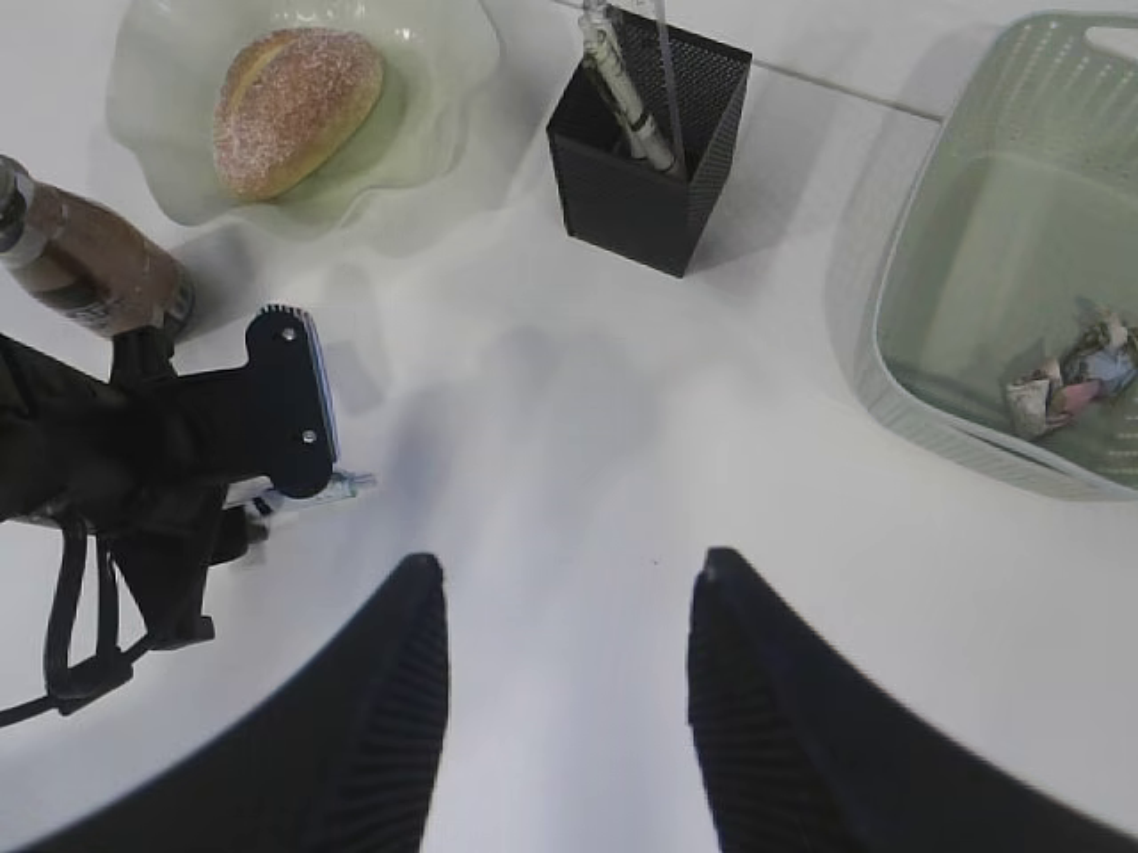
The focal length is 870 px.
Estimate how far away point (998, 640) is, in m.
0.421
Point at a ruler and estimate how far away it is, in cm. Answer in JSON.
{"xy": [671, 89], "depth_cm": 42.9}
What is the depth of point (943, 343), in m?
0.461
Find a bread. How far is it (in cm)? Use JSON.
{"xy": [297, 109], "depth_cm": 46.8}
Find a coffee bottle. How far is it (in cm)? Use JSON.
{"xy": [91, 265], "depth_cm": 42.2}
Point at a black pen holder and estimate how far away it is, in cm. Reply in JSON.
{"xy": [619, 207], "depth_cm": 43.4}
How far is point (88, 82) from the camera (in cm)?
55.6
